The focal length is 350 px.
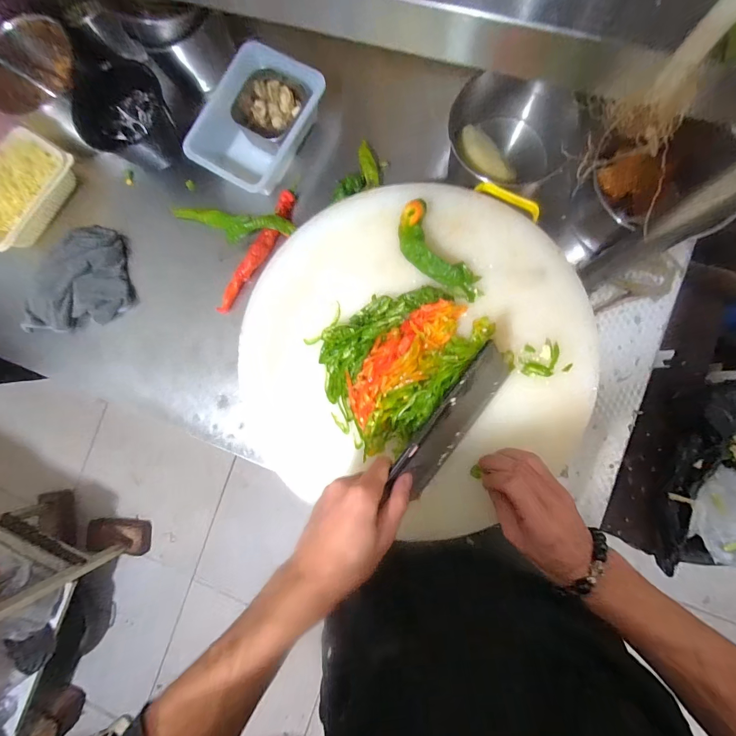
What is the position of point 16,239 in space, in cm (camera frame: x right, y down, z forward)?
(-58.6, -21.4, 58.6)

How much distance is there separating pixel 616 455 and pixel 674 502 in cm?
26.2

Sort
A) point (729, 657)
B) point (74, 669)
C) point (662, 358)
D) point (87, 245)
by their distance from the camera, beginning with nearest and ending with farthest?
point (729, 657)
point (87, 245)
point (662, 358)
point (74, 669)

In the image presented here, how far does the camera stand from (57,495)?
1402 mm

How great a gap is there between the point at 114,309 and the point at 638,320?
80.6 cm

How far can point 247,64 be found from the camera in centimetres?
53.2

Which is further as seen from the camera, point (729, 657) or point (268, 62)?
point (268, 62)

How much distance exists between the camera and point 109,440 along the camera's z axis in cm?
148.2

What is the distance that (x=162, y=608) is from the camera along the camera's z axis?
1.35 metres

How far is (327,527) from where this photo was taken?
11.42 inches

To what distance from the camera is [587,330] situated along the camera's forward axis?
394 mm

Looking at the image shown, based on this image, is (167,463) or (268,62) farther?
(167,463)

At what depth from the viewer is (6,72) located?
56.5cm

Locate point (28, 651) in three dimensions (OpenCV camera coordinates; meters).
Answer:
(-1.015, 0.849, 1.053)

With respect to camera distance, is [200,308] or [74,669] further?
[74,669]

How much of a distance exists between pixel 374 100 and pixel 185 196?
1.148 feet

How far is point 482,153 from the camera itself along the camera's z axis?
47.4 centimetres

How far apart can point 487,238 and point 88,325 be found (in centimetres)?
64.3

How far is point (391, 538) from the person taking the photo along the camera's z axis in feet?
1.00

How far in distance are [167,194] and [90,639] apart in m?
1.64

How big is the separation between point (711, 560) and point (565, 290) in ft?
2.09

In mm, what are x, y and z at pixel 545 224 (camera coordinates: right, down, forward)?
(277, -223, 548)

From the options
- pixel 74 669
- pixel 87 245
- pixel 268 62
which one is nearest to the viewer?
pixel 268 62
